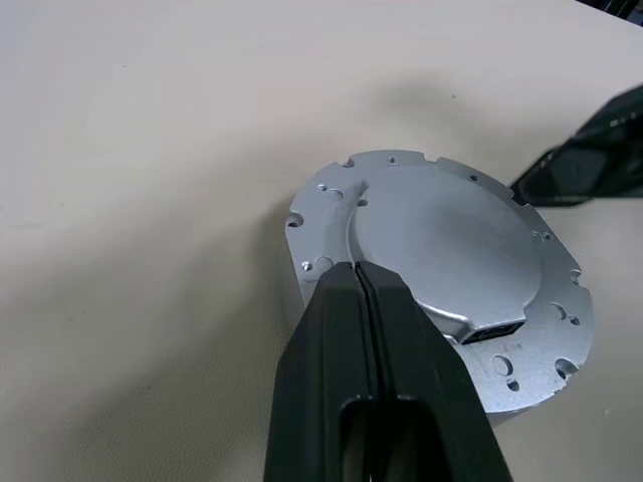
**Question:** Based on this photo, what's the distance between the point at (112, 340) and the grey lid near (441, 251)?
**Answer:** approx. 3.8 inches

**Question:** I want the depth gap: how far behind the point at (484, 304) is the point at (263, 323)?
**Answer:** approx. 0.9 inches

**Question:** camera to the grey lid near (441, 251) distance pls
**Answer:** approx. 4.4 inches

